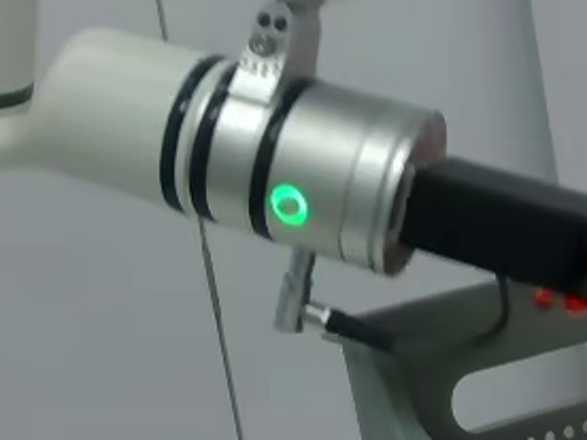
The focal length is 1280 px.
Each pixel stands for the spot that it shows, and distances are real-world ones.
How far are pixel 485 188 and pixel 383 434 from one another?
11.0cm

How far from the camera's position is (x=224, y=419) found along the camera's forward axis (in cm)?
86.3

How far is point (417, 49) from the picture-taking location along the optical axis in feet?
2.96

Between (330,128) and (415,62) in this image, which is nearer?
(330,128)

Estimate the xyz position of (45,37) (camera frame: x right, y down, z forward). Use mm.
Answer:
(-155, -115, 799)

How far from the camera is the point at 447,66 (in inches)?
35.91

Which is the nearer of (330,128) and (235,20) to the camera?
(330,128)

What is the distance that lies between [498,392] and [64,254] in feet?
1.10

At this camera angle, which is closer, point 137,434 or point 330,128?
point 330,128

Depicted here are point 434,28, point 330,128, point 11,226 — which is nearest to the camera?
point 330,128

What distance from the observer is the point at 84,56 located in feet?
1.58

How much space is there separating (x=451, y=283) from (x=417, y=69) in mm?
154

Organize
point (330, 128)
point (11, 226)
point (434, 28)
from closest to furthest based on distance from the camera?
point (330, 128), point (11, 226), point (434, 28)

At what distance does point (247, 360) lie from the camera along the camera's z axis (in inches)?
34.17

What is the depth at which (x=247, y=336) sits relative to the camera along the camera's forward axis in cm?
86.7

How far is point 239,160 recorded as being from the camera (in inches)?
17.71

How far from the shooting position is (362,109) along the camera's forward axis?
0.45 metres

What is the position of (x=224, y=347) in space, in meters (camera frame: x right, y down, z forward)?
(-0.046, 0.086, 0.861)

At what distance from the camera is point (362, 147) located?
1.439ft

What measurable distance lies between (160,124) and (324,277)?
43.8cm

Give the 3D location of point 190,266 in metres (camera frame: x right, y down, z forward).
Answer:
(-0.068, 0.031, 0.848)

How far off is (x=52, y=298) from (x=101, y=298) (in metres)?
0.03

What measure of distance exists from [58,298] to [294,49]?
405 millimetres
